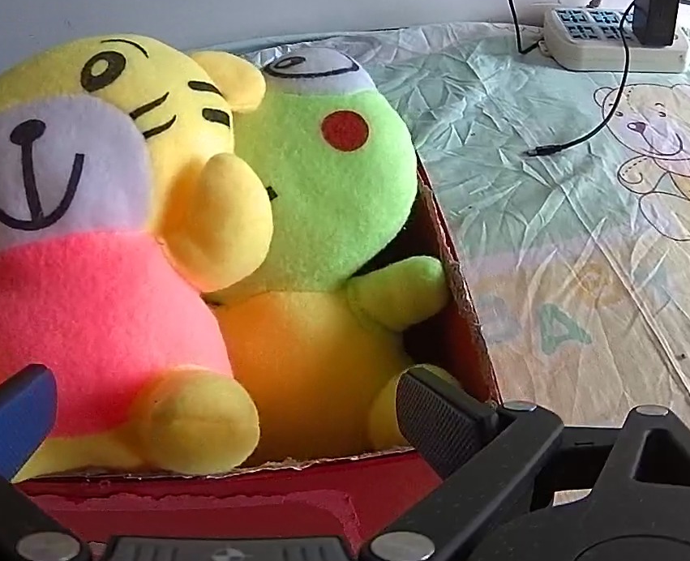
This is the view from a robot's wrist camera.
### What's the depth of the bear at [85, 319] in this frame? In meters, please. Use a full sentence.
The distance from the camera to the bear at [85, 319] is 0.171 meters.

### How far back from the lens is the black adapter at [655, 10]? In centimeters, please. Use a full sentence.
The black adapter at [655, 10] is at a depth of 52.2 centimeters.

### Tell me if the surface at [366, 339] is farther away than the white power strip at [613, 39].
No

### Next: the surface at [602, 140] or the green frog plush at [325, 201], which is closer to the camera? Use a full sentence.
Of the surface at [602, 140] and the green frog plush at [325, 201], the shallower in depth is the green frog plush at [325, 201].

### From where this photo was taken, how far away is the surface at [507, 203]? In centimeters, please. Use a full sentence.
Relative to the camera, the surface at [507, 203] sits at a depth of 45.2 centimeters.

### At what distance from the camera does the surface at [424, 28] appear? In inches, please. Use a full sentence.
The camera sees the surface at [424, 28] at a depth of 24.4 inches.

